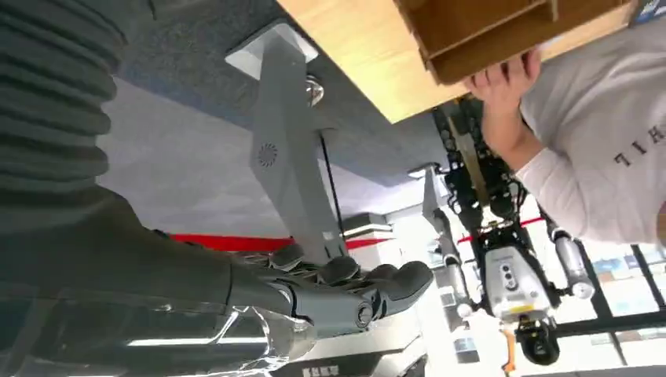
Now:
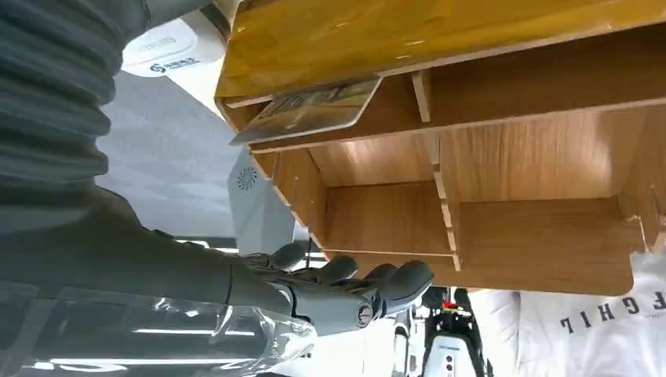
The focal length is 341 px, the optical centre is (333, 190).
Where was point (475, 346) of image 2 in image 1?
[527, 250]
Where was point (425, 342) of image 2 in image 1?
[478, 263]
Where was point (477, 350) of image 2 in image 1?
[529, 251]
